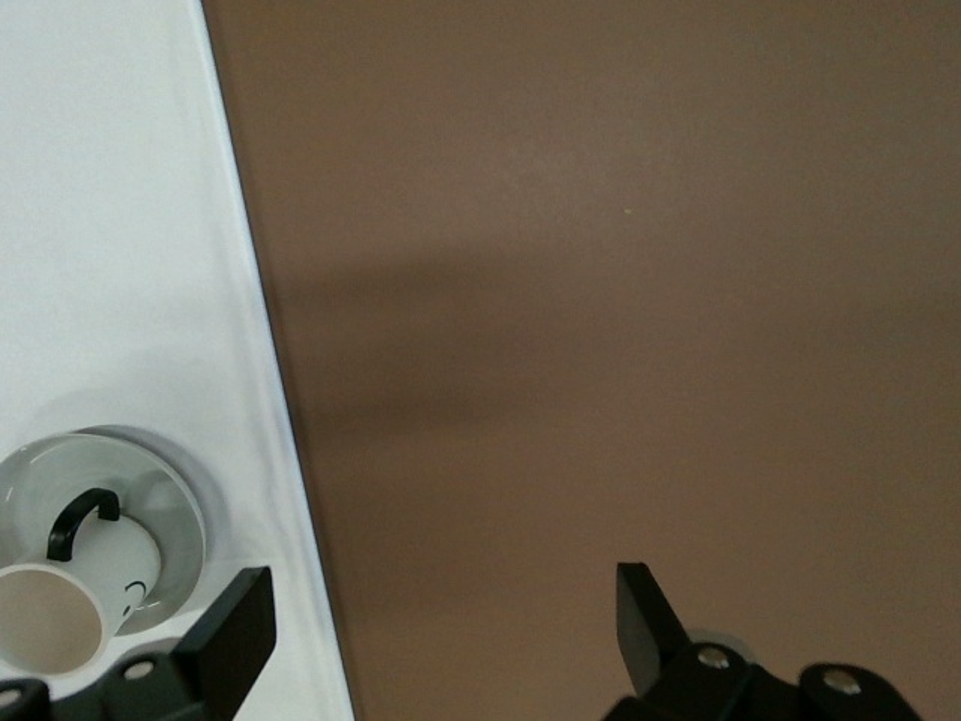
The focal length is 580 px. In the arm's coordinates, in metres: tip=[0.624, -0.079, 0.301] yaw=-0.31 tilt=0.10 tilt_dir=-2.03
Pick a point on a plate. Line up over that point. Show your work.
Plate: pixel (174, 518)
Going straight down, the gripper lands at: (471, 357)
Offset right in the picture ≈ -0.252 m
Offset up in the picture ≈ -0.134 m
Picture right, in the arm's axes = (cos(yaw), sin(yaw)) = (cos(-0.31), sin(-0.31)) = (0.952, -0.305)
Picture up, in the arm's axes = (-sin(yaw), cos(yaw)) = (0.305, 0.952)
Move = offset right × picture right + offset up × picture up = -0.252 × (0.952, -0.305) + (-0.134) × (0.305, 0.952) = (-0.281, -0.051) m
Target = tip + move = (0.624, -0.079) + (-0.281, -0.051) = (0.343, -0.130) m
Length of the move = √((-0.281)² + (-0.051)²) = 0.286 m
Already lined up (within 0.02 m)? 0.286 ≥ 0.02, so no
